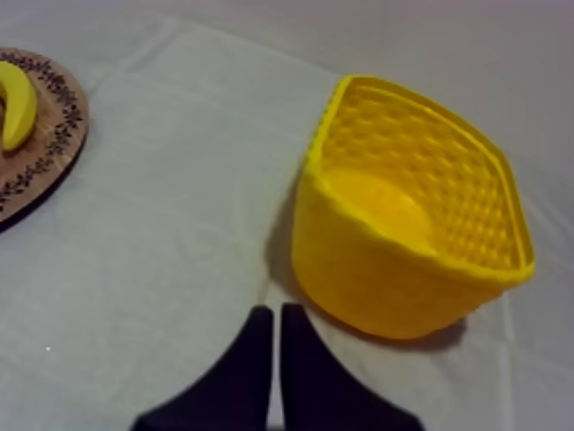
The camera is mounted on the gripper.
Could you tell me how far apart the spot at pixel (209, 350) and the spot at pixel (479, 240) really are? Reply in plain English.
Estimated: 24.6 centimetres.
Where along the depth axis is the spot at pixel (179, 376), counting from the camera? Reply in plain English.
The depth is 25.9 centimetres.
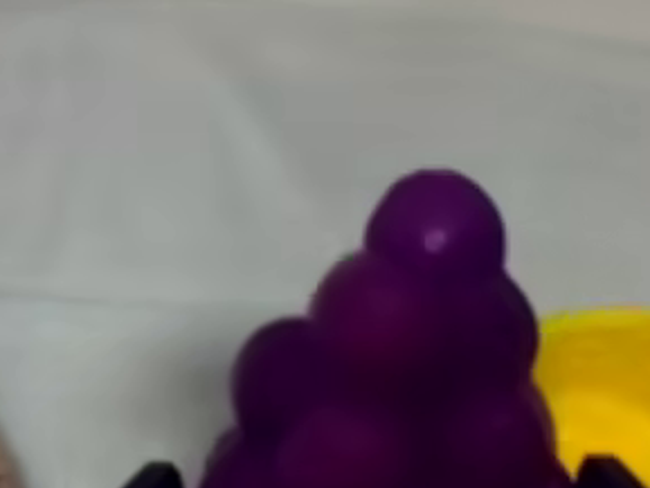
Could you tell me how far apart the spot at pixel (124, 210) and the spot at pixel (437, 46) really are? Reply in plain English.
Estimated: 20.4 centimetres.
Where along the depth axis is the spot at pixel (556, 39), counting from the camera? Reply in plain English.
The depth is 51.0 centimetres.
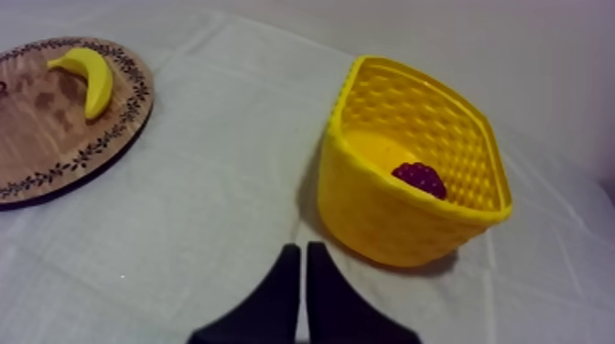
Could you tell me how far apart the spot at pixel (384, 80) and the spot at pixel (265, 103) really are? Reply in plain English.
Estimated: 15.1 centimetres.
Where along the depth axis is the spot at pixel (384, 80), counting from the camera? Reply in plain English.
The depth is 40.7 centimetres.
